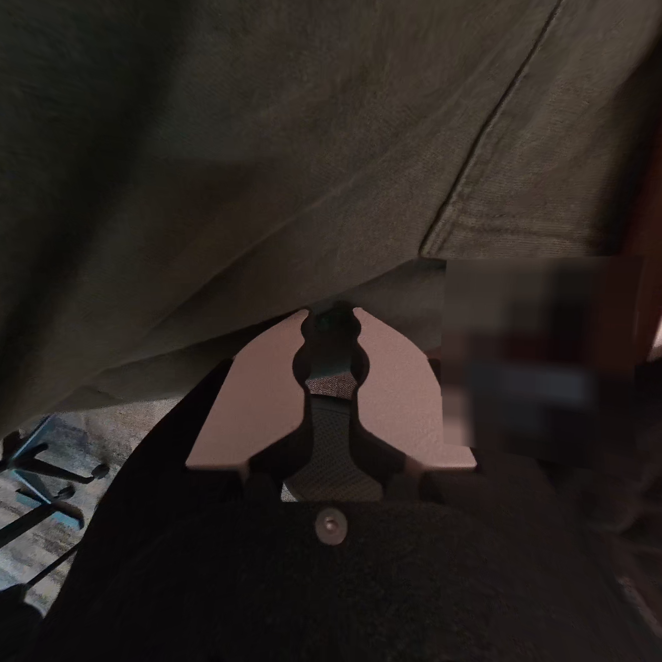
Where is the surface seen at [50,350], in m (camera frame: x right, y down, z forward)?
(-0.099, 0.007, 0.098)

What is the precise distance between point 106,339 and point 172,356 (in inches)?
1.30

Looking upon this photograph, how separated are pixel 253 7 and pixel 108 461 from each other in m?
1.90

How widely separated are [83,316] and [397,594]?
0.12 metres

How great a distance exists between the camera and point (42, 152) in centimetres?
7.1

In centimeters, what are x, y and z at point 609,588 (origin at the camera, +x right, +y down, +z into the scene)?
(9.4, 8.7, 9.4)

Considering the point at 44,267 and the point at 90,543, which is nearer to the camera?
the point at 90,543

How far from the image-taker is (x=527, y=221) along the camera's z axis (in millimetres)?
109

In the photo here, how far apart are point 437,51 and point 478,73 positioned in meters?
0.02

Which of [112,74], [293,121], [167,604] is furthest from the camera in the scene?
[293,121]

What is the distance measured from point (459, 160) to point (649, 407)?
0.10 meters

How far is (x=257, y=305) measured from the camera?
0.386 ft

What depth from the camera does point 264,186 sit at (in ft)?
0.32

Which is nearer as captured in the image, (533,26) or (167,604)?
(167,604)

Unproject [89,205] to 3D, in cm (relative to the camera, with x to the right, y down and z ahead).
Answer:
(-7.2, -3.7, 8.3)

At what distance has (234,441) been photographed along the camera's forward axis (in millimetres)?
68

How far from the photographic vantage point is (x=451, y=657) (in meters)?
0.04

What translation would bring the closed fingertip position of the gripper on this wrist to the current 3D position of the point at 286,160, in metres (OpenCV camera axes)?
(-0.015, -0.049, -0.049)

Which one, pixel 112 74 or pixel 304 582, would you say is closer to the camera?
pixel 304 582

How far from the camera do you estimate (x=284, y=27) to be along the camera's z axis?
2.99 inches

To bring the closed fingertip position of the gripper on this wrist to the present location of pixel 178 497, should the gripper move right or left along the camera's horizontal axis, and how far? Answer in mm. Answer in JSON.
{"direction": "left", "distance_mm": 32}

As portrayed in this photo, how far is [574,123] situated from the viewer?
0.10 m

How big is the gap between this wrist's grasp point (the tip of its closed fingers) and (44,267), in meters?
0.11

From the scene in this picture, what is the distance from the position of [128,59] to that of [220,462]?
10.0 centimetres

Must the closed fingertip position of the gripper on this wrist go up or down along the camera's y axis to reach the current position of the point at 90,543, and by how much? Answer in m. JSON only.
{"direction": "down", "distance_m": 0.047}

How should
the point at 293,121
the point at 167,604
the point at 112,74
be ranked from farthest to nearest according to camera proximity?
1. the point at 293,121
2. the point at 112,74
3. the point at 167,604

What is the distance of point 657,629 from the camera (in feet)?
0.30
